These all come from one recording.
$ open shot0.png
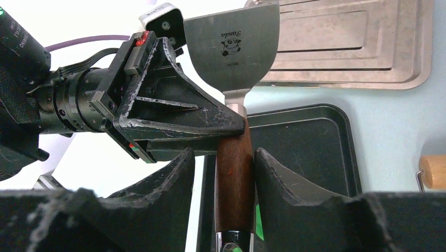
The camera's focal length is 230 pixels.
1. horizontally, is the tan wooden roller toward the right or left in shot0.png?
right
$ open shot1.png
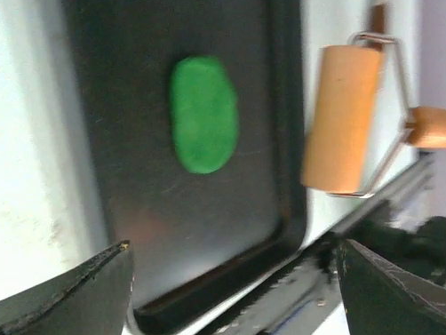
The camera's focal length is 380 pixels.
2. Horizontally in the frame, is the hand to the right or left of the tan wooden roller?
left
